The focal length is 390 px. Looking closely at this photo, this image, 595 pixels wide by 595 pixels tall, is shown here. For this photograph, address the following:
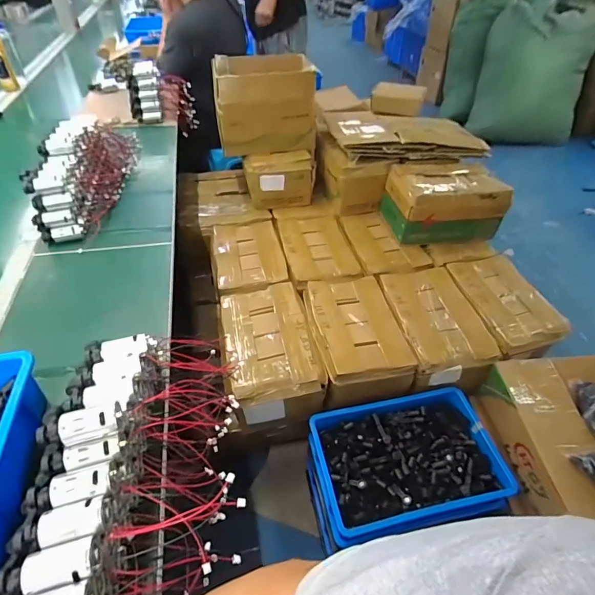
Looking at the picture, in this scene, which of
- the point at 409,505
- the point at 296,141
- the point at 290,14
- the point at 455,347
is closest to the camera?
the point at 409,505

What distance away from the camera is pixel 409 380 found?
1014 mm

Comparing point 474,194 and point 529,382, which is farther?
point 474,194

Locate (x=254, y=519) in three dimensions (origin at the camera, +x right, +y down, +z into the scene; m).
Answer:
(-0.132, 0.676, 1.182)

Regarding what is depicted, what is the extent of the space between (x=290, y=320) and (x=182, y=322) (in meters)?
0.441

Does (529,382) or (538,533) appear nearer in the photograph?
(538,533)

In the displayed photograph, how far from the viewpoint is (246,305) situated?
44.30 inches

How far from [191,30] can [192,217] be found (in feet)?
2.553

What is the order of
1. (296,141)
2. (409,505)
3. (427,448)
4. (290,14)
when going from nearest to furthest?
(409,505)
(427,448)
(296,141)
(290,14)

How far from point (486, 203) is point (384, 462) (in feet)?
2.809

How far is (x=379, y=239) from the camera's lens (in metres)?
1.392

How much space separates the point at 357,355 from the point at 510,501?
1.616ft

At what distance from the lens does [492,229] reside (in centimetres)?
131.7

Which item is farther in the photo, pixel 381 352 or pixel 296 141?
pixel 296 141

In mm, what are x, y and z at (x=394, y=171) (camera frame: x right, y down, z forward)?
(331, -429, 1326)

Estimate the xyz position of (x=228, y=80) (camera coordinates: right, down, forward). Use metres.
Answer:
(-0.225, -0.704, 1.261)

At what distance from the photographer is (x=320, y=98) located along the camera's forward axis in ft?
6.254

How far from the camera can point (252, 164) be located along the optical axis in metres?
1.433

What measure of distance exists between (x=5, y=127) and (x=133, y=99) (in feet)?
1.896

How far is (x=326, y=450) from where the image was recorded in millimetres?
944

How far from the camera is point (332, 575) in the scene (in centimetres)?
27.8

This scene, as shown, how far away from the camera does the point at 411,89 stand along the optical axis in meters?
1.654

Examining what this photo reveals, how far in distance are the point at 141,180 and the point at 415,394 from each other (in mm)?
977
